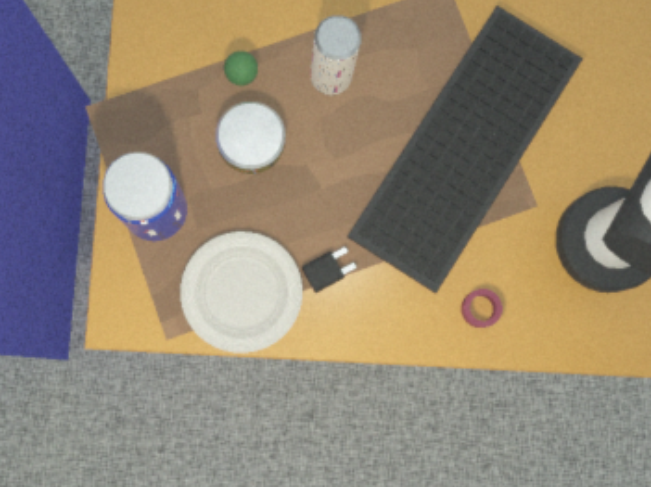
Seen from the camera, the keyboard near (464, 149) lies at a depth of 112.5 cm.
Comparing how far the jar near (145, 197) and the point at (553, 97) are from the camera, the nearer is the jar near (145, 197).
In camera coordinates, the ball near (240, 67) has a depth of 109.5 cm.
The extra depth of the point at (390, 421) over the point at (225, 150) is 70.4 cm.
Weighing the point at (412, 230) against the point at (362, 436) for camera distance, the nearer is the point at (412, 230).
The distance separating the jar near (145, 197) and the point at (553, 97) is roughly 53.2 cm.
